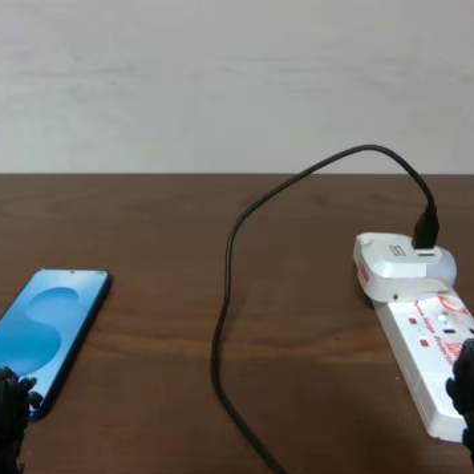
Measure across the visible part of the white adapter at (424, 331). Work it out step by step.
Real size ≈ 6.7 cm
Endpoints: (391, 346), (469, 311)
Size in the image = sqrt((469 - 391)^2 + (346 - 311)^2) = 85 px
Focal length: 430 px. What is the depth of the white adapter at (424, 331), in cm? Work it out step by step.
Depth = focal length * real size / size in the image = 430 * 6.7 / 85 = 33.9 cm
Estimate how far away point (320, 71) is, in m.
0.538
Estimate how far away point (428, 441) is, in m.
0.259
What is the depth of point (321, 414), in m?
0.277
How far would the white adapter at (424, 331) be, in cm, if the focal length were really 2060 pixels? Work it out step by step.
Depth = focal length * real size / size in the image = 2060 * 6.7 / 85 = 162.4 cm
